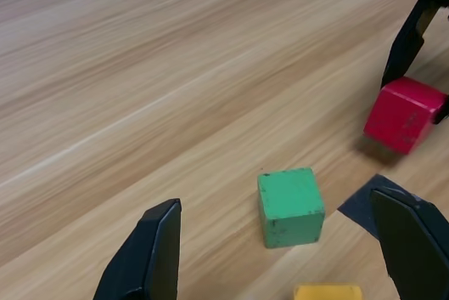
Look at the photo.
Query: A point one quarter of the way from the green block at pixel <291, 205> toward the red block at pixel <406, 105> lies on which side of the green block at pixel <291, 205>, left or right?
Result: Right.
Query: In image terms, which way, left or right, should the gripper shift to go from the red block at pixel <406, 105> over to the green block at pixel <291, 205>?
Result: Left.
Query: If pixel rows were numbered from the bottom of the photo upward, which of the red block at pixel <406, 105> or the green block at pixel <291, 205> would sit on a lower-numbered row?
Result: The green block.
